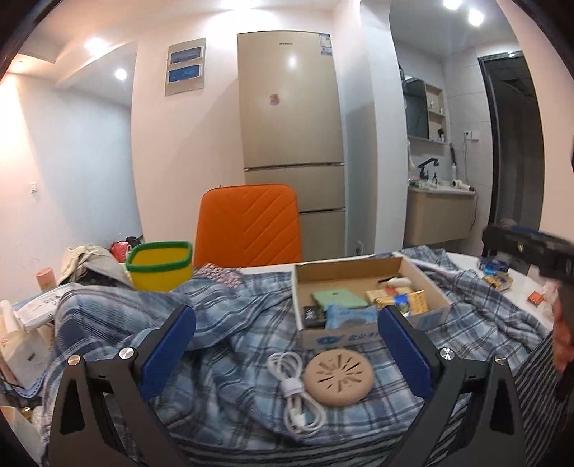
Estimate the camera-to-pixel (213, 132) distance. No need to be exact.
about 55 inches
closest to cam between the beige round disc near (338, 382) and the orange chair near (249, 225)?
the beige round disc
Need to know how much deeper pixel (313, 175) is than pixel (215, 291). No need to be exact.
about 29 inches
